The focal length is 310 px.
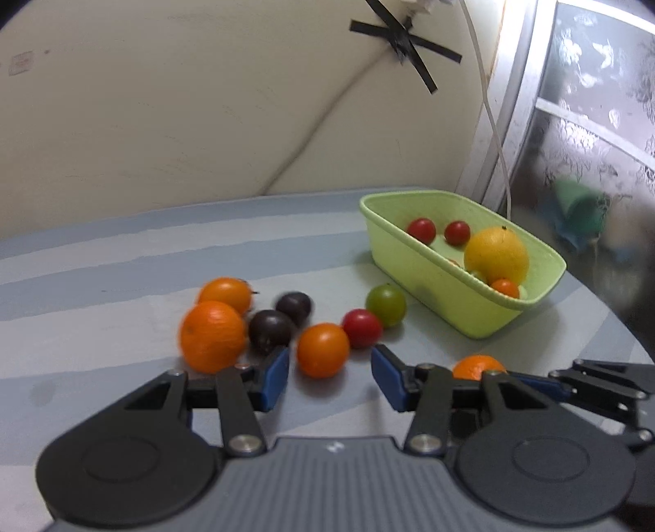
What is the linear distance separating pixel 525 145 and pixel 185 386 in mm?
665

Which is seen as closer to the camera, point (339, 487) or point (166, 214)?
point (339, 487)

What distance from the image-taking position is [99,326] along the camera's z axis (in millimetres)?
158

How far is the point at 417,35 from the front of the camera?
0.337 meters

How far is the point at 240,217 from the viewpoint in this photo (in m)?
0.318

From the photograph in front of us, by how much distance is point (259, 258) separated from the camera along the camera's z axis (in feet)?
0.834

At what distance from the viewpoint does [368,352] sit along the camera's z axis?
0.610 feet

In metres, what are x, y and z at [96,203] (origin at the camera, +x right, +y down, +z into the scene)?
(-0.276, -0.092, 0.273)

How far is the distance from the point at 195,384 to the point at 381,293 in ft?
0.452

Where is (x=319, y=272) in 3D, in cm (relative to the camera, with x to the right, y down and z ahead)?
(-0.9, -0.8, 25.0)

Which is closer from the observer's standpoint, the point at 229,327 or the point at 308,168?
the point at 229,327

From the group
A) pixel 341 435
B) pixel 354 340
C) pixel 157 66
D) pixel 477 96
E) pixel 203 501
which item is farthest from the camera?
pixel 477 96

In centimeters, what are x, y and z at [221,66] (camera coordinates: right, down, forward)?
(-12.3, -24.2, 26.5)

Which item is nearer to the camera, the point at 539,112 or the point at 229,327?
the point at 229,327

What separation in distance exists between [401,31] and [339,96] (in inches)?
5.66

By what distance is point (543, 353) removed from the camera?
8.21 inches

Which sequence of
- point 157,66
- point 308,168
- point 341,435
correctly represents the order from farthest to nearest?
point 308,168 > point 157,66 > point 341,435

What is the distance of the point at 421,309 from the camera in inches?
9.04

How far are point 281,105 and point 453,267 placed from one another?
0.956 ft

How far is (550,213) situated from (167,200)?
0.650 metres

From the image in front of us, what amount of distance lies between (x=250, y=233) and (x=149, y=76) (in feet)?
0.713

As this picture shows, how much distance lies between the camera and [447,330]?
0.215m

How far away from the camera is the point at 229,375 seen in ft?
0.305
